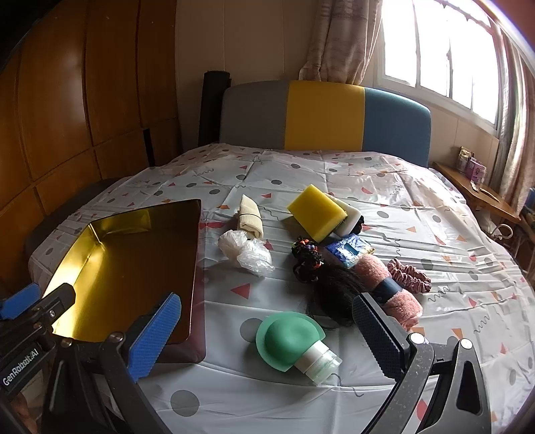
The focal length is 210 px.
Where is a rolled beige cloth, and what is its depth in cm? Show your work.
Location: (249, 217)
Edges: (238, 216), (261, 217)
Apparent span = √((261 - 238)² + (217 - 216)²) = 23 px
True span ≈ 4.1 cm
Distance = focal length × true span / apparent span = 210 × 4.1 / 23 = 37.4 cm
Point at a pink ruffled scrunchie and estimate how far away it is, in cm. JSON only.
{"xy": [410, 275], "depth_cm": 25.7}
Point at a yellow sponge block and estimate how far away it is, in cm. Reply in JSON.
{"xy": [316, 212], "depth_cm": 34.3}
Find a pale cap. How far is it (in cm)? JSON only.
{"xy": [318, 362], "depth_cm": 15.6}
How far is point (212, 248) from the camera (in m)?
0.33
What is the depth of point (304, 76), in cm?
89.4
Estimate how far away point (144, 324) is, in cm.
7.2
